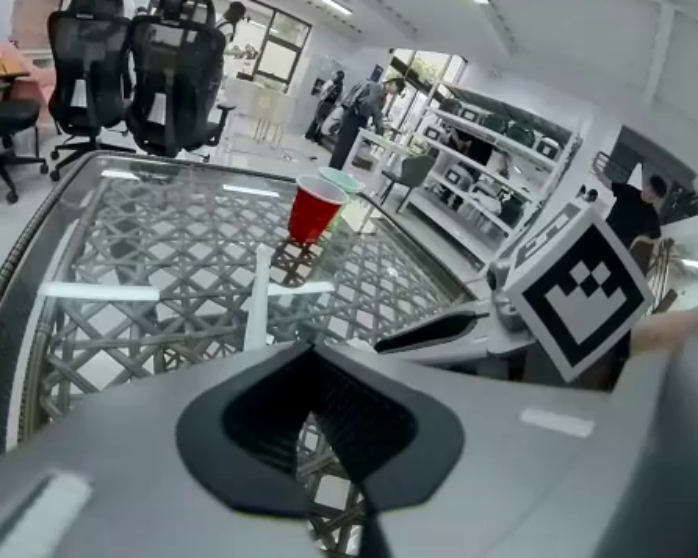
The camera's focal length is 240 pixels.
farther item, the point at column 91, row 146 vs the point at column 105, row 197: the point at column 91, row 146
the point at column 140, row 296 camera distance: 15.9 cm
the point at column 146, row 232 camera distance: 20.3 cm
